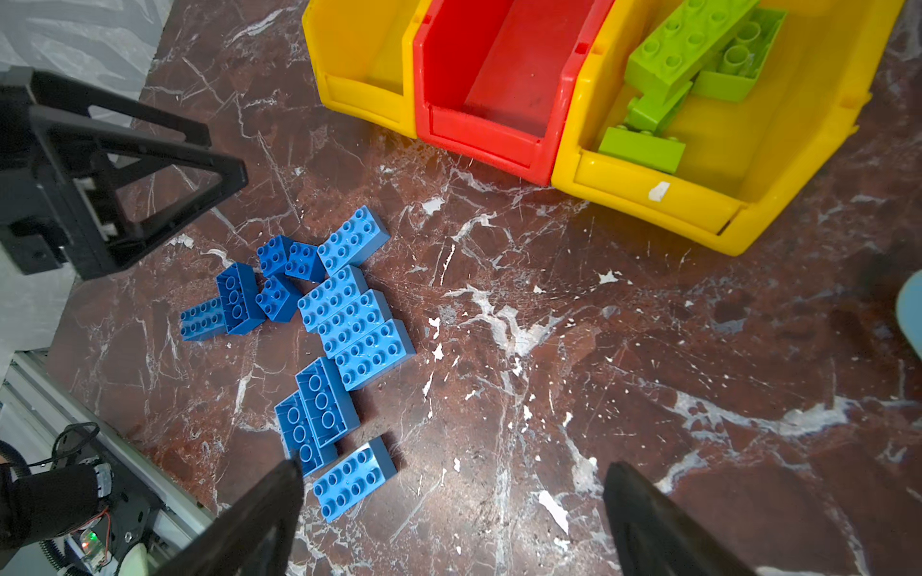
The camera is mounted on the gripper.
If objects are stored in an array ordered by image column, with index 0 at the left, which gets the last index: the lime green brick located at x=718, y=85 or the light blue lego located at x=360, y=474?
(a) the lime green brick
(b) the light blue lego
a
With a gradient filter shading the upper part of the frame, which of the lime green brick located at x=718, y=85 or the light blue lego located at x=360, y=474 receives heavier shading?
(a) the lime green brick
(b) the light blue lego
a
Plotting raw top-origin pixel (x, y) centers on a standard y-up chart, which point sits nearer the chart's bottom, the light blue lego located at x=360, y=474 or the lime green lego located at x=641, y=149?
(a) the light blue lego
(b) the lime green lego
b
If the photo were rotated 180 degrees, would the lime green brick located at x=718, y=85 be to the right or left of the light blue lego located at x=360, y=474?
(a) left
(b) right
a
